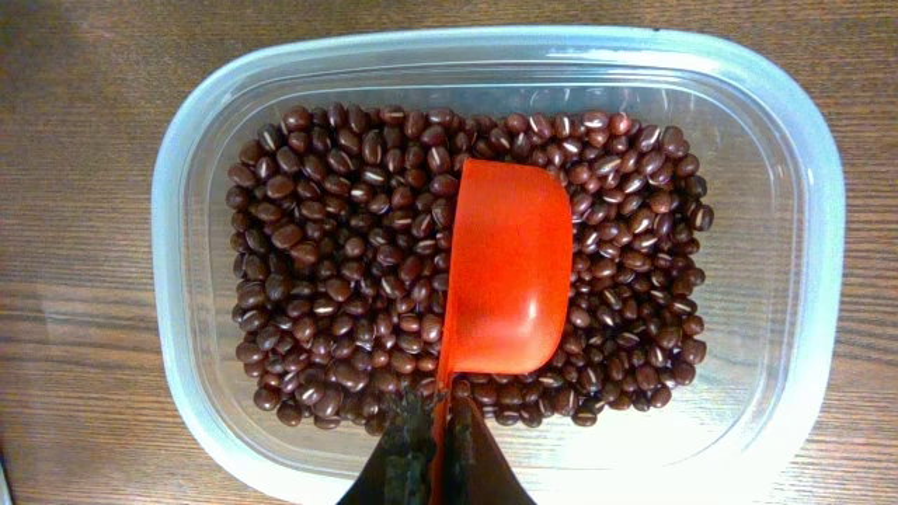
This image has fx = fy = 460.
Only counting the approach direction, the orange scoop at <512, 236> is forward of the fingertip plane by one inch.
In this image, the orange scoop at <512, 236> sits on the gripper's right.
